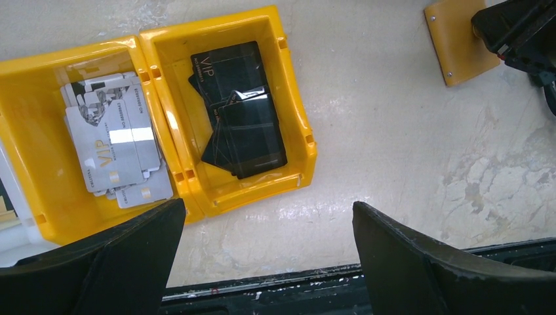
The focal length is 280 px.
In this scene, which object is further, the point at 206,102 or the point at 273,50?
the point at 206,102

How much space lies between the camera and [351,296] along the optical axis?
376 millimetres

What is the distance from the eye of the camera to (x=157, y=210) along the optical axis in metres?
0.12

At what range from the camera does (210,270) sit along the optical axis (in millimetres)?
339

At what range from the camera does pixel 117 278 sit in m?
0.09

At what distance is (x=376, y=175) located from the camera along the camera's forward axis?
368mm

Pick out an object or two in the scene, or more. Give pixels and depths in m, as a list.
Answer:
- yellow tray [216,20]: 0.238 m

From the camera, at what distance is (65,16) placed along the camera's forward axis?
28.2cm

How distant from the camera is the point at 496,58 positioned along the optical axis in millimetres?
364

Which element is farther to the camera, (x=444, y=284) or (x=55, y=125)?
(x=55, y=125)

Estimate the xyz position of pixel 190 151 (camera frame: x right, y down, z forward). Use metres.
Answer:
(-0.080, -0.008, 0.245)

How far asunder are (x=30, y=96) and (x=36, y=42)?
7.8 centimetres

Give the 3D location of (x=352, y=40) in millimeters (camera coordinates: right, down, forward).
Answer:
(85, -146, 343)

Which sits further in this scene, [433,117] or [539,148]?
[539,148]

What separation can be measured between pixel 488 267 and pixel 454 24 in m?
0.38

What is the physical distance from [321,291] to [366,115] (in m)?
0.23

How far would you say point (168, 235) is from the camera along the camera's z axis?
12.6 cm
